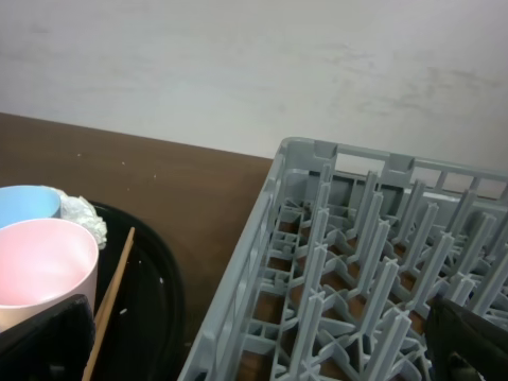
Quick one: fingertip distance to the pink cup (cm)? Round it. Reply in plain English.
The distance from the fingertips to the pink cup is 24 cm.
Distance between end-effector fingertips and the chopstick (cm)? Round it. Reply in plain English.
The distance separating the chopstick from the fingertips is 25 cm.
